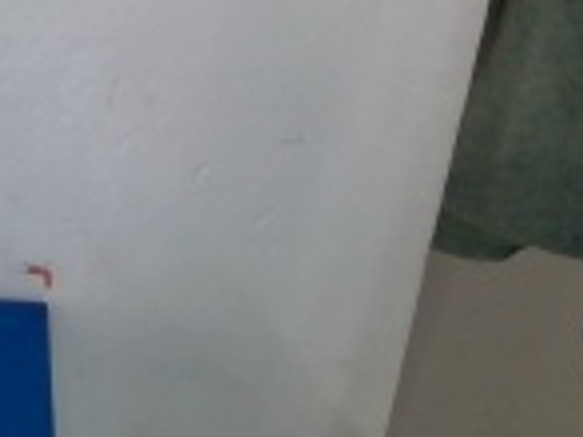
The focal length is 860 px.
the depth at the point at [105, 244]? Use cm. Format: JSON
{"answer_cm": 30.4}

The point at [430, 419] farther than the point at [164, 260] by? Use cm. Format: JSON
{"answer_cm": 88.1}

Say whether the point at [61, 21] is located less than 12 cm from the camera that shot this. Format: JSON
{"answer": false}

